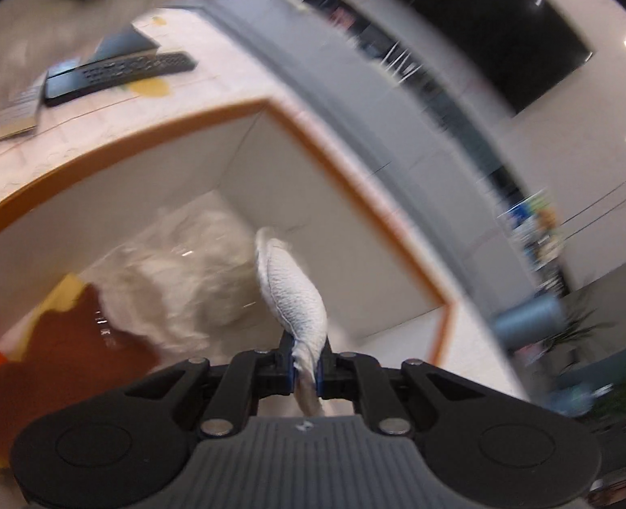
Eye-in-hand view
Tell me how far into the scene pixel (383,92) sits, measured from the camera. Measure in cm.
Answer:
132.5 cm
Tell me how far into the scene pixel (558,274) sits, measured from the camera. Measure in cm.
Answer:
140.0 cm
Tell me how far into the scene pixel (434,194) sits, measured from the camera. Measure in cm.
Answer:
146.2 cm
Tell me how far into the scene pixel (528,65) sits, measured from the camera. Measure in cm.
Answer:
95.3 cm
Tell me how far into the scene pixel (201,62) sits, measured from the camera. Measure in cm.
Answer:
37.7 cm
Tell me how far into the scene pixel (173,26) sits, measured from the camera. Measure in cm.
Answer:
39.0 cm
